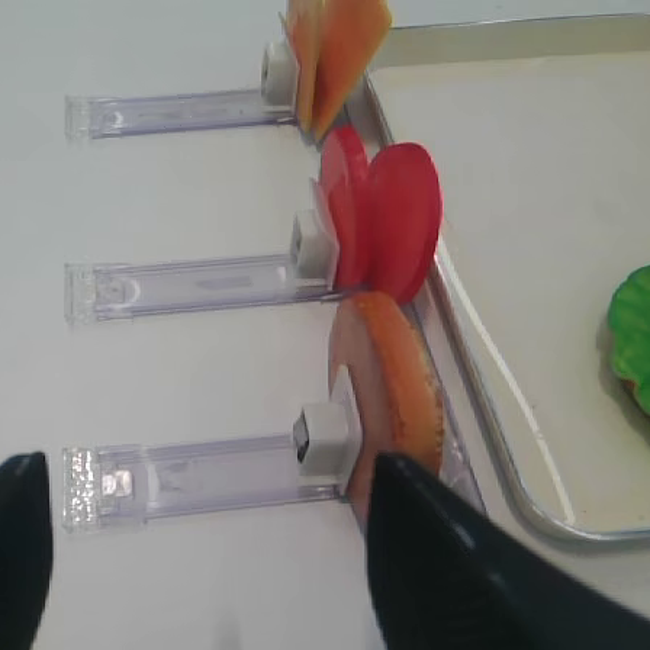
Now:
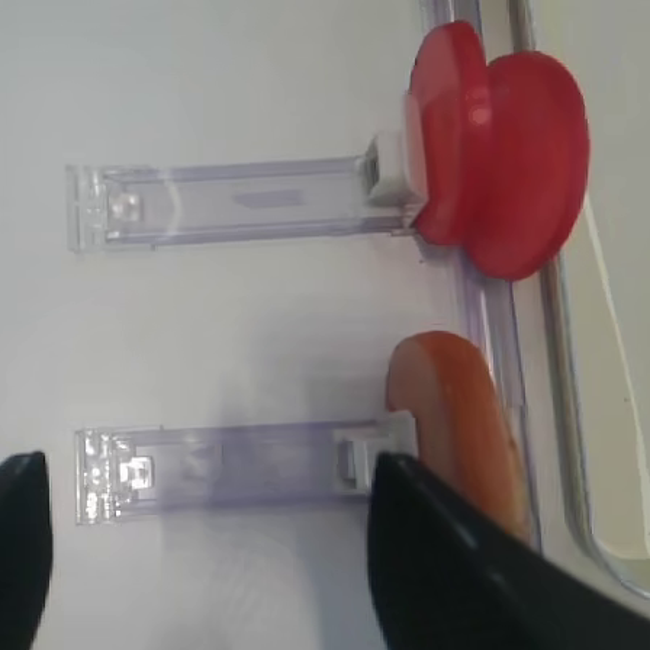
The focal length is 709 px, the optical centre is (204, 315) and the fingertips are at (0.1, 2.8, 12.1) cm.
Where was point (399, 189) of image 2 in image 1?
[318, 249]
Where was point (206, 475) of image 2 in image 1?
[181, 485]
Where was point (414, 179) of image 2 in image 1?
[327, 235]
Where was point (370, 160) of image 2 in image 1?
[296, 238]
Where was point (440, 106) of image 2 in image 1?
[338, 188]
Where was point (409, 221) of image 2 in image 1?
[331, 283]
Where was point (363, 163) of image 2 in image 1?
[291, 243]
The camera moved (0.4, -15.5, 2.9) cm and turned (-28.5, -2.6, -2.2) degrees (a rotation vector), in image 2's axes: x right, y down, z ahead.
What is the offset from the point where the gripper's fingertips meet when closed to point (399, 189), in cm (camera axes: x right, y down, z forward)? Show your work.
Match in image 1: (318, 249)
Lens distortion: small
Corrected for the turn = (318, 249) rotated by (28.5, 2.6, 2.2) degrees = (389, -156)
Shift in y = -156 - 189 = -345 px
Pixels from centre = -156 - 315 = -471 px
Depth = (focal length * move down - pixels from centre * move ahead) / shift = (709 * (-15.5) - (-471) * 2.9) / (-345) = (-10989.5 - (-1365.9)) / (-345) = -9623.6 / (-345) = 27.9 cm
Right of the camera = (x - centre x) * depth / focal length = (399 - 204) * 27.9 / 709 = 7.7 cm
Down from the camera = (y - centre y) * depth / focal length = (189 - 315) * 27.9 / 709 = -5.0 cm
From the fingertips = (right, down, depth) - fingertips = (7.7, -5.0, 27.9) - (0.1, 2.8, 12.1) = (7.6, -7.8, 15.8) cm
Between the fingers? no
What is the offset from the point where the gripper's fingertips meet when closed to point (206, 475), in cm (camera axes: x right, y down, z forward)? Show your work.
Match in image 1: (181, 485)
Lens distortion: small
Corrected for the turn = (181, 485) rotated by (28.5, 2.6, 2.2) degrees = (214, 124)
Shift in y = 124 - 475 = -351 px
Pixels from centre = 124 - 315 = -191 px
Depth = (focal length * move down - pixels from centre * move ahead) / shift = (709 * (-15.5) - (-191) * 2.9) / (-351) = (-10989.5 - (-553.9)) / (-351) = -10435.6 / (-351) = 29.7 cm
Right of the camera = (x - centre x) * depth / focal length = (206 - 204) * 29.7 / 709 = 0.1 cm
Down from the camera = (y - centre y) * depth / focal length = (475 - 315) * 29.7 / 709 = 6.7 cm
From the fingertips = (right, down, depth) - fingertips = (0.1, 6.7, 29.7) - (0.1, 2.8, 12.1) = (0.0, 3.9, 17.6) cm
Between the fingers? no
